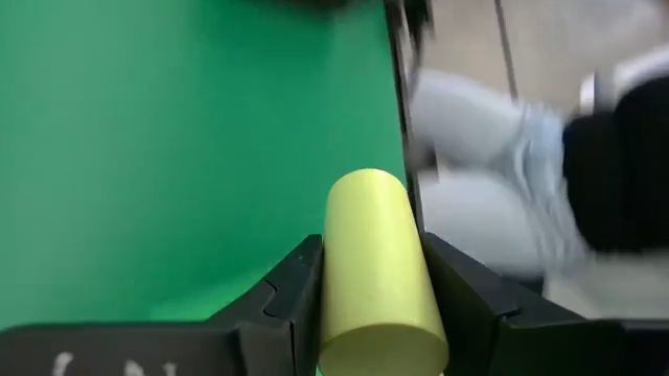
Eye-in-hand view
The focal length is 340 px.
Q: Taking depth into account, what's the distance between pixel x=562, y=215 and pixel x=614, y=174?
A: 0.074 meters
Q: Tell me the distance from the camera to the yellow-green cylinder block @ x=376, y=277.
A: 0.081 meters
Q: Pixel x=614, y=174 or pixel x=90, y=262: which one is farther away from the camera?
A: pixel x=614, y=174
Q: What's the distance from my viewpoint to pixel x=212, y=87?
A: 0.199 meters
Q: What is the depth value of pixel x=301, y=316?
A: 0.065 meters
